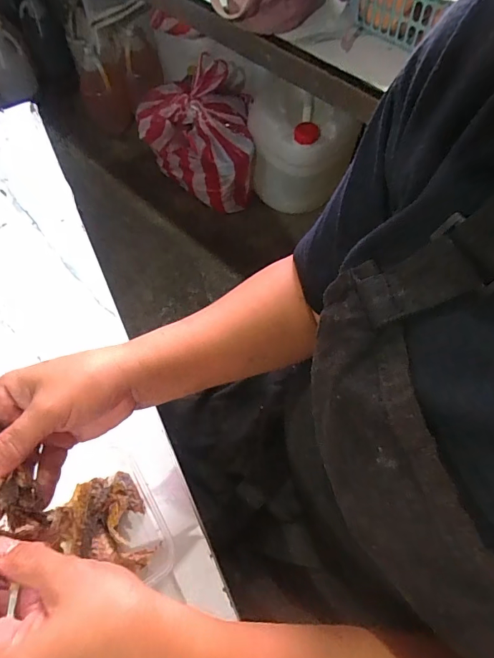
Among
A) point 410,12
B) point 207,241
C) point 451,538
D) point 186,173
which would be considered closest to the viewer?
point 451,538

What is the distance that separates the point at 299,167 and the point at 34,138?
2.781ft

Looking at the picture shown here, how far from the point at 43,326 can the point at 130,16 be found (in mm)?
1319

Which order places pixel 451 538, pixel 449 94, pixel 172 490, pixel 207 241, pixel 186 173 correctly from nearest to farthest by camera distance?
pixel 451 538, pixel 449 94, pixel 172 490, pixel 186 173, pixel 207 241

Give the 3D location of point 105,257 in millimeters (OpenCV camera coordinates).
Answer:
(-449, -224, 1270)

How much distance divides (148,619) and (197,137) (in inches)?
47.93

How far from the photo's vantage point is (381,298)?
22.6cm

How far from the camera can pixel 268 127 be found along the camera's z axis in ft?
3.84

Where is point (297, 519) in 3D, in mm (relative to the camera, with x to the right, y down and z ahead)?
(45, 176, 384)

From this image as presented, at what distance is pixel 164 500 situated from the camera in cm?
37.3

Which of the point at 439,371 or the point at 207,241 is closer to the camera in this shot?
the point at 439,371

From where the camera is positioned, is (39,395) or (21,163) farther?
(21,163)

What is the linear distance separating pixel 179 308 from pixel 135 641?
108.0 centimetres

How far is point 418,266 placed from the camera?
215 mm

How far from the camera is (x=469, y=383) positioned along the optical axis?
197 millimetres

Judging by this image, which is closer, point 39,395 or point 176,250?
point 39,395

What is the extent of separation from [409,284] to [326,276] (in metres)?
0.10

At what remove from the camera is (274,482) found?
1.336 feet

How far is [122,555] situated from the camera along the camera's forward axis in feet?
1.14

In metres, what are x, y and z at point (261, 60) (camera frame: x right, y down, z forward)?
(0.027, -0.541, 0.841)

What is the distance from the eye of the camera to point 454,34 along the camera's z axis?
0.639 ft

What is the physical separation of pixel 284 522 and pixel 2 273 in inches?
16.92

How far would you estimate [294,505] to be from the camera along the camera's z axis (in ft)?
1.26
